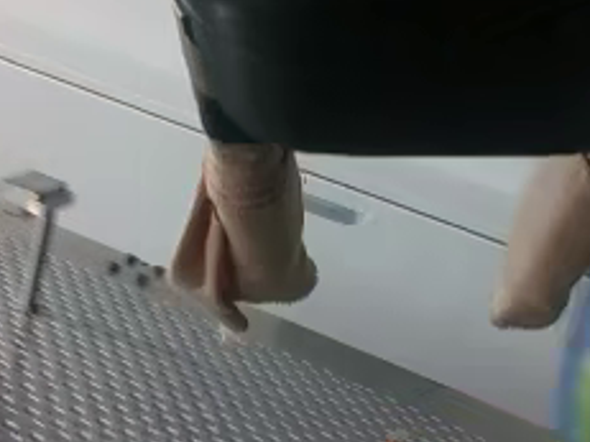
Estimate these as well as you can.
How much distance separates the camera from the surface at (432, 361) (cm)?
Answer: 117.8 centimeters
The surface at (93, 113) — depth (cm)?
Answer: 126.9 centimeters
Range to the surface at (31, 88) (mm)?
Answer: 1294 millimeters
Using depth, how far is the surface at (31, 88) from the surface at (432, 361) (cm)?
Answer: 77.2 centimeters
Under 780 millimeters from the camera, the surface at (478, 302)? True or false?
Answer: false
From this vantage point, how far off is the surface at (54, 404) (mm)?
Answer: 532 millimeters
